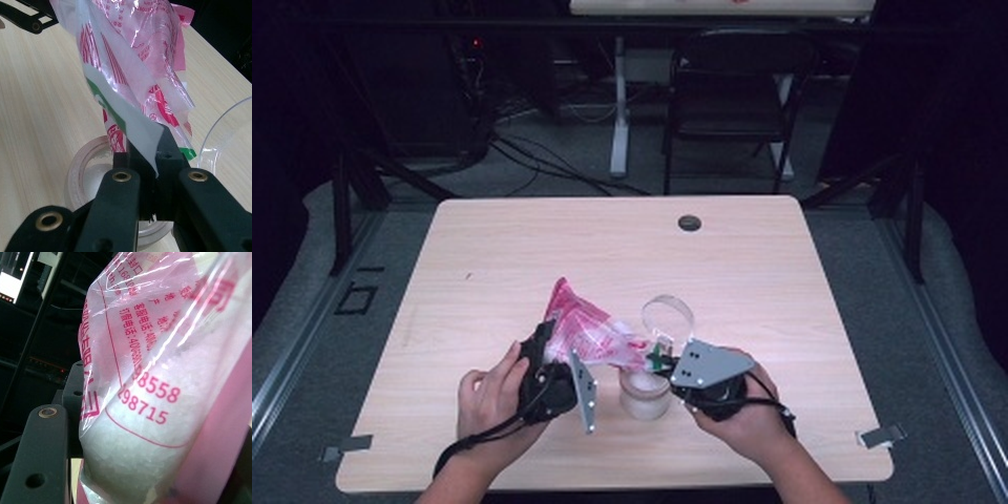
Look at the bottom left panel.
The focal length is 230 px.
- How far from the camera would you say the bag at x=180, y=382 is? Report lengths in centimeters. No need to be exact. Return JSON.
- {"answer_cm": 6}
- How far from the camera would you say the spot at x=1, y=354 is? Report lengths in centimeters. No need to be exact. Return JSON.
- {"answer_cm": 177}
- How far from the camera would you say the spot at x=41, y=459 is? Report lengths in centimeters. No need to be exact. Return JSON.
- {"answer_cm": 6}
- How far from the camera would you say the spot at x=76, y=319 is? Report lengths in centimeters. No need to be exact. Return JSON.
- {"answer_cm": 191}
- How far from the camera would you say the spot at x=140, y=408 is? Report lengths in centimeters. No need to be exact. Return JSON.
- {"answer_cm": 6}
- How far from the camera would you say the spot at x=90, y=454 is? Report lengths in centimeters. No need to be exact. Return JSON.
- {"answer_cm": 7}
